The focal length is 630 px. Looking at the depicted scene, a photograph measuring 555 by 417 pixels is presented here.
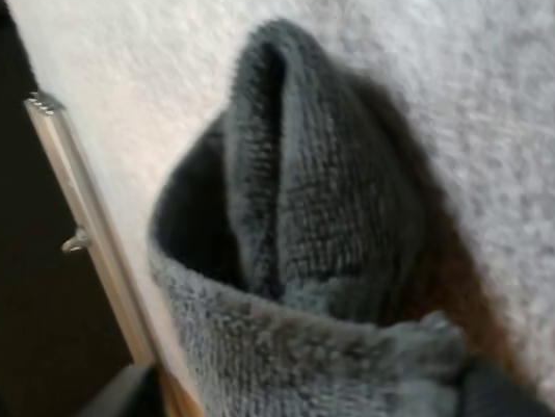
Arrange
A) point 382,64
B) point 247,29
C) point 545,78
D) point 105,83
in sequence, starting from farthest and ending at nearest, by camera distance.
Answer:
point 105,83, point 247,29, point 382,64, point 545,78

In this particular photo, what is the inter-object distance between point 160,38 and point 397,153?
0.16 meters

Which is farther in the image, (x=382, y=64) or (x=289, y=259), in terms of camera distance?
(x=382, y=64)

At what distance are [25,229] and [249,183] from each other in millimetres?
769

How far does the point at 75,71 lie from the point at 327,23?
12.48 inches

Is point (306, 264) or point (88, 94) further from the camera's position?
point (88, 94)

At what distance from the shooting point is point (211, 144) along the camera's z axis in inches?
6.33

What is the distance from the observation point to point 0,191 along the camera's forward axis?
81.7 cm

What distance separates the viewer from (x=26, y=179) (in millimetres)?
828

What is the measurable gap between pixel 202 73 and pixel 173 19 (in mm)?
26

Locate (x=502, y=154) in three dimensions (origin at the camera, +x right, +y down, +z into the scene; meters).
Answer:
(0.047, -0.011, 0.133)

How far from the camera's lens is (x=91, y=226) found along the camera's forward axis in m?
0.55

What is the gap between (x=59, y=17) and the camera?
0.42 m

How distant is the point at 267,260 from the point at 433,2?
0.210ft

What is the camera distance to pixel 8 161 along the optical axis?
81.6 centimetres

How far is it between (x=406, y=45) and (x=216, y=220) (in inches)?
2.39

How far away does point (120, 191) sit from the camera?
47.8 centimetres

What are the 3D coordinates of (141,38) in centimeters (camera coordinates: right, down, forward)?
(-6.5, -8.1, 30.4)

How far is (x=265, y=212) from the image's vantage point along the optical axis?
0.14m

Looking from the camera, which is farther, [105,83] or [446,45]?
[105,83]

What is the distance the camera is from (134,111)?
0.36m

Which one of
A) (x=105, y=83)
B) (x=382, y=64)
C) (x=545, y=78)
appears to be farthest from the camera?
(x=105, y=83)

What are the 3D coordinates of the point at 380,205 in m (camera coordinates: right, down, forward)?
(0.023, -0.001, 0.142)
